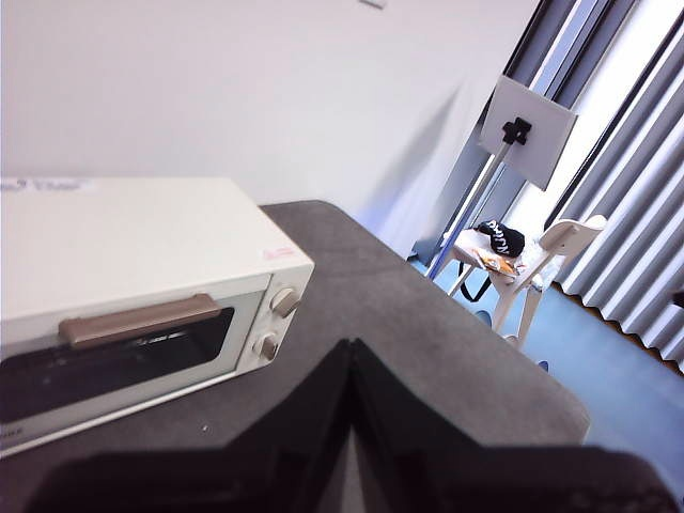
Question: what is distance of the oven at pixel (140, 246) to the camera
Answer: 48.3 cm

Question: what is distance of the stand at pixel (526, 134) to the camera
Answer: 128.3 cm

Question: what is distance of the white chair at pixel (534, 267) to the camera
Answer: 197.0 cm

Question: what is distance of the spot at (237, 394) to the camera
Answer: 63.6 cm

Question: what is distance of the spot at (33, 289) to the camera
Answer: 38.8 cm

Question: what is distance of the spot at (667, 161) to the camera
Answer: 279.7 cm

